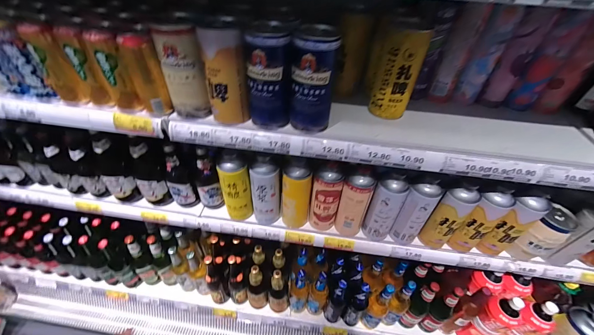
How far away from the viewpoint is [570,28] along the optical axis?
515 mm

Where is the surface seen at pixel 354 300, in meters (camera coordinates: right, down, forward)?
(0.195, 0.454, 0.868)

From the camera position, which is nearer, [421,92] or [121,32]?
[121,32]

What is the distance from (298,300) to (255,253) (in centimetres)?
22.3

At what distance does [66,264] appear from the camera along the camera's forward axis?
91.4 cm

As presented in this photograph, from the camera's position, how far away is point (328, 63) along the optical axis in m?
0.45

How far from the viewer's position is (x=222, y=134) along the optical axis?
1.785 feet

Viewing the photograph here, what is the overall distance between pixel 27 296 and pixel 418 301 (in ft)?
4.74

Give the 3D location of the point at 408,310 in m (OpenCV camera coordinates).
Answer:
(0.385, 0.492, 0.877)

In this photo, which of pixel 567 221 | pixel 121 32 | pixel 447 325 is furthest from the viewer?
pixel 447 325

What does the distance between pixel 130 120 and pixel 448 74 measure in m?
0.73

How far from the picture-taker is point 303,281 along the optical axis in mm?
831

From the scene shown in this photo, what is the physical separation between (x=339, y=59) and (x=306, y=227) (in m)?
0.47

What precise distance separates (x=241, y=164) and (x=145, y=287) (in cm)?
75.8

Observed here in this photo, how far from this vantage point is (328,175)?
0.65 meters

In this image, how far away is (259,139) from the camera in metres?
0.54

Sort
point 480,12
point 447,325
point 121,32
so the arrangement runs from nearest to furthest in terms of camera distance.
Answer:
point 121,32 < point 480,12 < point 447,325

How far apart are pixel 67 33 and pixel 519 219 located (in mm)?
1043

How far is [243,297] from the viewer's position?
929 mm

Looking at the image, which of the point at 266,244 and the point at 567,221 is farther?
the point at 266,244

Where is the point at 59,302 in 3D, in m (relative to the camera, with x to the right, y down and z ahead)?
(-0.939, 0.535, 1.007)

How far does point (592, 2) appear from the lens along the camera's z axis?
31.7 cm

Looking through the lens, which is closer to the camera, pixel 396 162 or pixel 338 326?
pixel 396 162
